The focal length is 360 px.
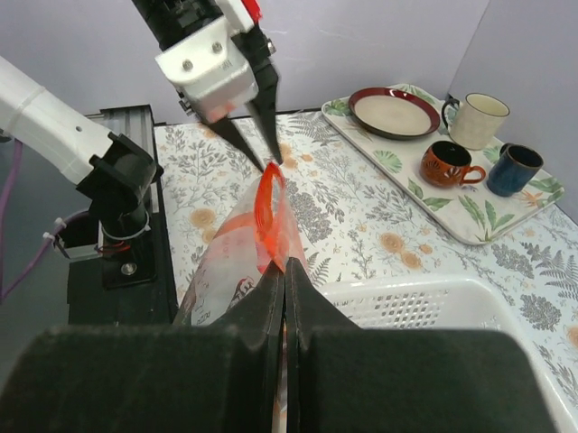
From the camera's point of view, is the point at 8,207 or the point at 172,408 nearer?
the point at 172,408

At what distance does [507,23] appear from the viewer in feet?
2.406

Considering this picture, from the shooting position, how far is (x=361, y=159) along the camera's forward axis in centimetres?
69.8

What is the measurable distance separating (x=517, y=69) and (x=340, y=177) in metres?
0.453

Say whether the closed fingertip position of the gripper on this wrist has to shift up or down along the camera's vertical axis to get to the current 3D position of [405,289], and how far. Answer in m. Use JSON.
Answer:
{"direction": "down", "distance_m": 0.057}

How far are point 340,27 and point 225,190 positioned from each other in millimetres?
438

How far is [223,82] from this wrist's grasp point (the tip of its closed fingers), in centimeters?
11.7

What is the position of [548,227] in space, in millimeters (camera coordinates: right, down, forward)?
(463, 13, 626)

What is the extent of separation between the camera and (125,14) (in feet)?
1.974

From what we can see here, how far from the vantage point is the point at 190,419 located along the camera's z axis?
0.029 metres

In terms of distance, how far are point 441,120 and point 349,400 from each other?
0.880 metres

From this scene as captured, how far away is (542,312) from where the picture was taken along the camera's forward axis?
0.509 metres

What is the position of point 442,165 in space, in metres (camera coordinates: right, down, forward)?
(0.265, -0.096, 0.614)

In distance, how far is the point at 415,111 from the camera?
81.1cm

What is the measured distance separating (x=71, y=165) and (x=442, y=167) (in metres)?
0.557

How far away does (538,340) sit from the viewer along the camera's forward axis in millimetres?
480

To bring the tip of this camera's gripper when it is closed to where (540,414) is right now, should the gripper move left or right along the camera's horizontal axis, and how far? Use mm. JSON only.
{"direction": "right", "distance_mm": 22}

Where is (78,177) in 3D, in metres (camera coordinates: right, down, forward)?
(-0.246, -0.051, 0.411)

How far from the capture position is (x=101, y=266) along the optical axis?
48.5cm

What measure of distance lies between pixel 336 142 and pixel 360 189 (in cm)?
13.8

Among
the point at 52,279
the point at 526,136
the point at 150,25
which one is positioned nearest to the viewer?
the point at 150,25

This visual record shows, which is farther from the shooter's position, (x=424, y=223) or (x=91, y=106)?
(x=91, y=106)

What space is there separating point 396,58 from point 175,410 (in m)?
0.932

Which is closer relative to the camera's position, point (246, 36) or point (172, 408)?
point (172, 408)

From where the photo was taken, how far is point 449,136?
76.8cm

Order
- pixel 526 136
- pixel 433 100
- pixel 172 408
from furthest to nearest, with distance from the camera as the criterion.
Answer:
pixel 433 100 → pixel 526 136 → pixel 172 408

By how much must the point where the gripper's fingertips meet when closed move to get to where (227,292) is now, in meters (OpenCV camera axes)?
(-0.031, 0.018, 0.035)
